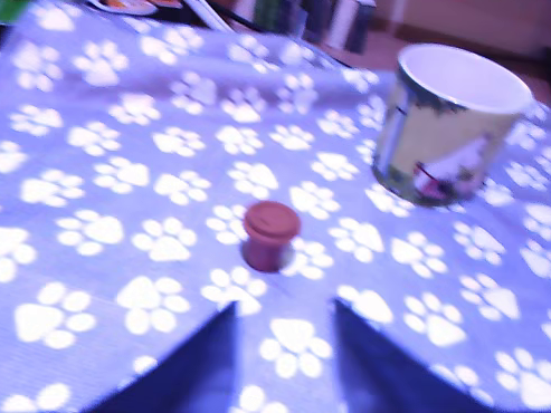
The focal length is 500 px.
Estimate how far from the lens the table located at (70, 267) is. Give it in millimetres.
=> 247 millimetres or so.
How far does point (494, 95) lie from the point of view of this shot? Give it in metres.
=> Looks like 0.342 metres.
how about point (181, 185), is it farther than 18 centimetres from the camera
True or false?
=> True
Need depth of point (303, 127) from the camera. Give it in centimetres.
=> Somewhere near 38.9 centimetres.
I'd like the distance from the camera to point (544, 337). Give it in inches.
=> Looks like 10.7 inches.
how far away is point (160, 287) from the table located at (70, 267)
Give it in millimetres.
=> Best guess: 45 millimetres.
